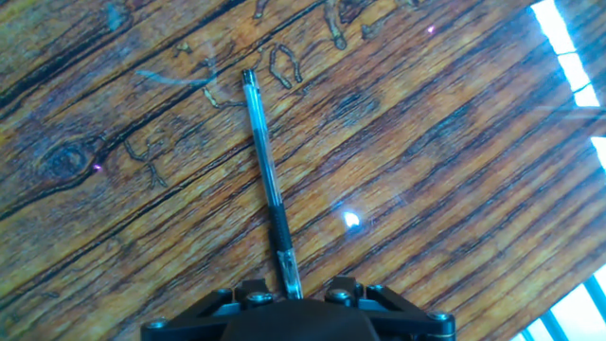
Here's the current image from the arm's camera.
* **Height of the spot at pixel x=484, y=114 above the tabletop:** 0 mm.
